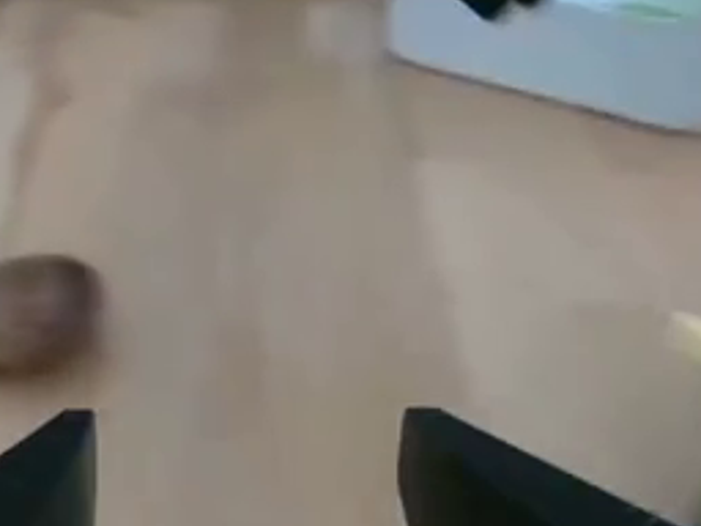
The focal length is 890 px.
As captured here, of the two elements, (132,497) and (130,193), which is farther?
(130,193)

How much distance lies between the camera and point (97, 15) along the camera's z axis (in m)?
0.540

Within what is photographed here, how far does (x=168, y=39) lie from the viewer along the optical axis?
0.522 metres

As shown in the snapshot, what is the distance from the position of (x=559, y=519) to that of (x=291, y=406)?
0.256 meters

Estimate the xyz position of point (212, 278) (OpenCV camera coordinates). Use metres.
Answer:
(-0.060, 0.006, 0.376)

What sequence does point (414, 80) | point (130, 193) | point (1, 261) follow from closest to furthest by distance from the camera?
point (1, 261), point (130, 193), point (414, 80)

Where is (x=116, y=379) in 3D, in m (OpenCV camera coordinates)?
(-0.090, 0.045, 0.330)

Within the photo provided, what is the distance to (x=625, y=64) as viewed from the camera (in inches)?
18.29

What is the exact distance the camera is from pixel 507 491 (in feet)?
0.276

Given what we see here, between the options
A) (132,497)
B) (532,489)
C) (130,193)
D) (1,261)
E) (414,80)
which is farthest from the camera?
(414,80)

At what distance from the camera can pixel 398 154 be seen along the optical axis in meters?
0.452

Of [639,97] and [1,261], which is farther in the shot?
[639,97]

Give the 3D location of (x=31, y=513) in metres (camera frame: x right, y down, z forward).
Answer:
(-0.027, 0.021, 0.070)

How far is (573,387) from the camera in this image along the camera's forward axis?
1.154 feet

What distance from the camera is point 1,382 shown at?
1.056ft

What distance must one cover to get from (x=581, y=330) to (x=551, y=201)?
0.266 feet

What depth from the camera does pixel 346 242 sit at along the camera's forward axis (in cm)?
40.0

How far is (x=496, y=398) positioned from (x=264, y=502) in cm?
9.8

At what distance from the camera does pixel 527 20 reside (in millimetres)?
470

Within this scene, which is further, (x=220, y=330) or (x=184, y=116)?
(x=184, y=116)

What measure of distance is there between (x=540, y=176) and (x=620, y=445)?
15.5 cm

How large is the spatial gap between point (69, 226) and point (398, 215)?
15.1 centimetres

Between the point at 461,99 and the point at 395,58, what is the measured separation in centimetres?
5.2
